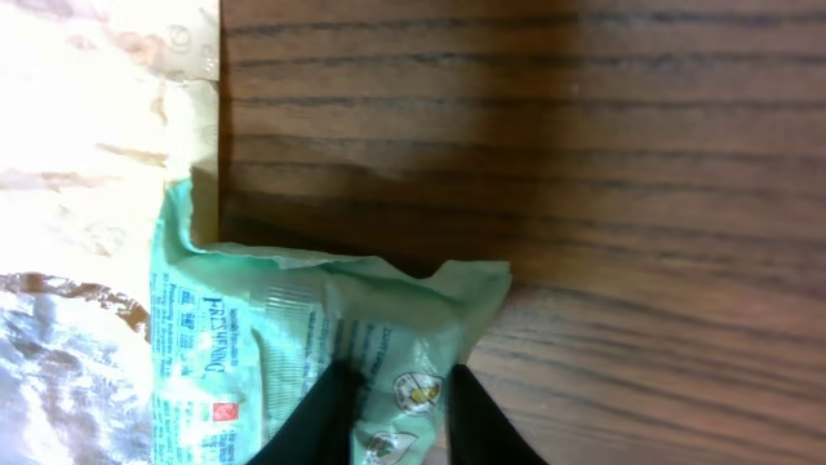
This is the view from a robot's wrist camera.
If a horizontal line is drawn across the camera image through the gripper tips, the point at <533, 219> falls above it.
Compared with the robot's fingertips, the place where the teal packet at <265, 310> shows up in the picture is higher.
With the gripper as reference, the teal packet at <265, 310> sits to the left.
